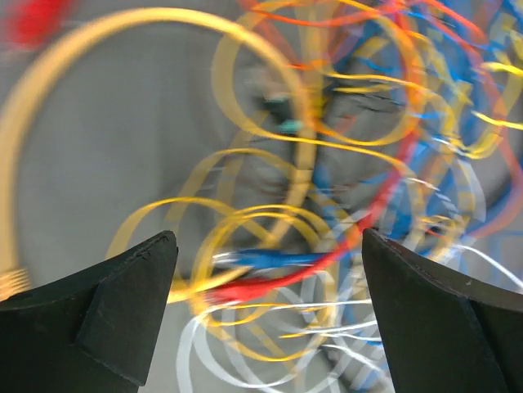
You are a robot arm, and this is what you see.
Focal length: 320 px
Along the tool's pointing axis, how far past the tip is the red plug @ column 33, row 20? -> 7.5 cm
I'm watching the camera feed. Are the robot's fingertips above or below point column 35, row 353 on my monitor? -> Above
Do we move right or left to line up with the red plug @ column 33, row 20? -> Left
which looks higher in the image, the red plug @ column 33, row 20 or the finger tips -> The red plug @ column 33, row 20
